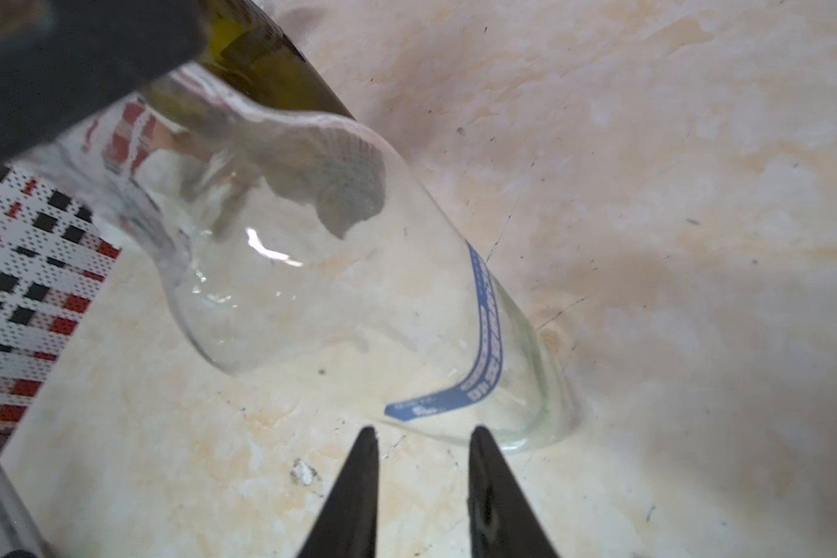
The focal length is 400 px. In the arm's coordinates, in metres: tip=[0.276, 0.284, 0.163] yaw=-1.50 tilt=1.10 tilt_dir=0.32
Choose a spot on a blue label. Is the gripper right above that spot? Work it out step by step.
Blue label: at (479, 384)
Going straight down, the gripper lands at: (544, 485)
Offset right in the picture ≈ 0.008 m, after correcting for the viewing angle (in raw pixels, the point is left of the landing spot)
Offset up in the picture ≈ 0.019 m
Picture right, in the arm's axes = (cos(yaw), sin(yaw)) = (cos(-1.50), sin(-1.50)) = (0.071, -0.997)
Picture up, in the arm's axes = (-sin(yaw), cos(yaw)) = (0.997, 0.071)
Move = offset right * picture right + offset up * picture up = 0.008 * (0.071, -0.997) + 0.019 * (0.997, 0.071) = (0.020, -0.007) m
Target = tip + move = (0.276, 0.284) + (0.020, -0.007) = (0.296, 0.277) m
Length of the move = sqrt(0.020^2 + (-0.007)^2) = 0.021 m
Lined up (within 0.02 m)? 0.021 >= 0.02, so no
